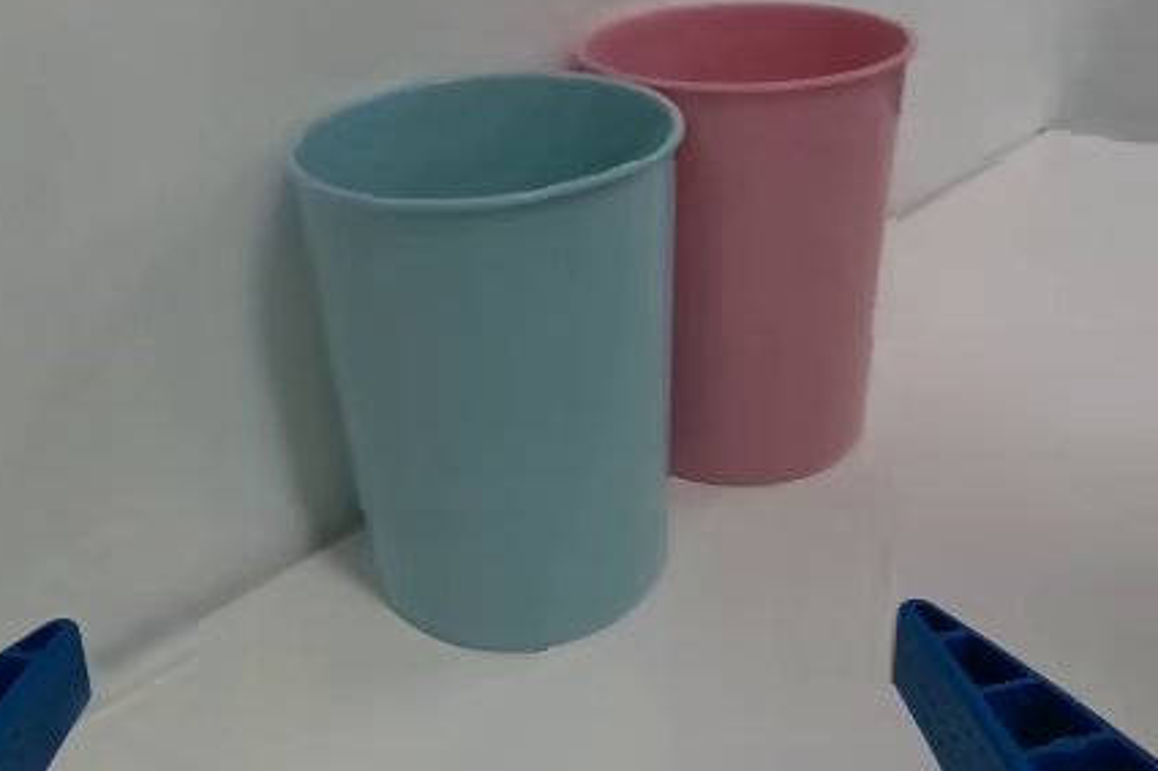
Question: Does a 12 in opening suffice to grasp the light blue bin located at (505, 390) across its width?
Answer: yes

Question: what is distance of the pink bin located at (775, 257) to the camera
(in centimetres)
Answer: roughly 51.2 cm

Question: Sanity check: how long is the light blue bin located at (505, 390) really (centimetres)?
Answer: roughly 26.9 cm

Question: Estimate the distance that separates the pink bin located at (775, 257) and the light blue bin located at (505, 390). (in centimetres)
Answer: roughly 16.8 cm

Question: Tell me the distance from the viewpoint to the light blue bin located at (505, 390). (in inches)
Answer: roughly 16.6 in

